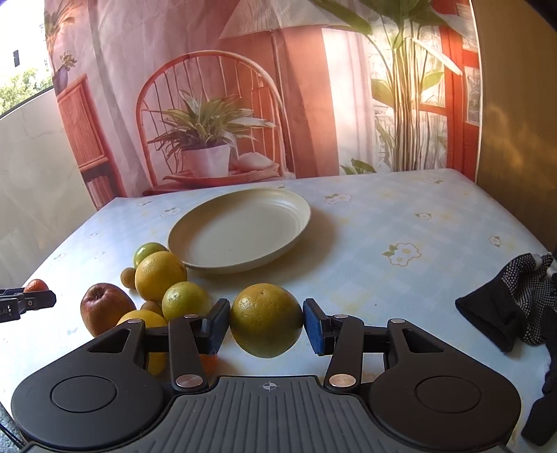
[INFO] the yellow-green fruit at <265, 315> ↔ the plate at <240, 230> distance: 10 inches
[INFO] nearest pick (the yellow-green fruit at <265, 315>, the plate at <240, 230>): the yellow-green fruit
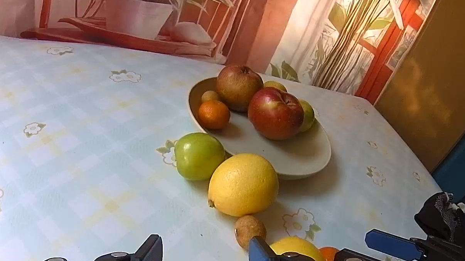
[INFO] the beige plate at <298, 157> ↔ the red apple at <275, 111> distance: 3 inches
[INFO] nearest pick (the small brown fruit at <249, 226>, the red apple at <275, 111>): the small brown fruit
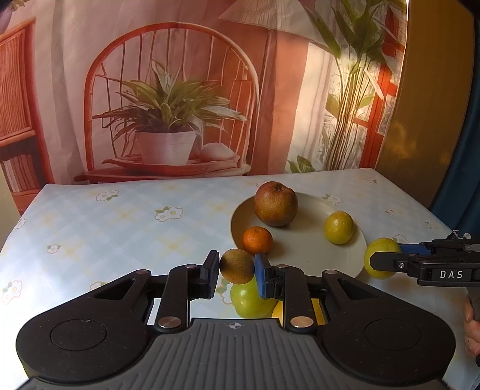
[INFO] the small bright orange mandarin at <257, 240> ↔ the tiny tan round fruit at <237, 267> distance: 5 inches
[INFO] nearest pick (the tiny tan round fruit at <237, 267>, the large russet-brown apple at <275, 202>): the tiny tan round fruit
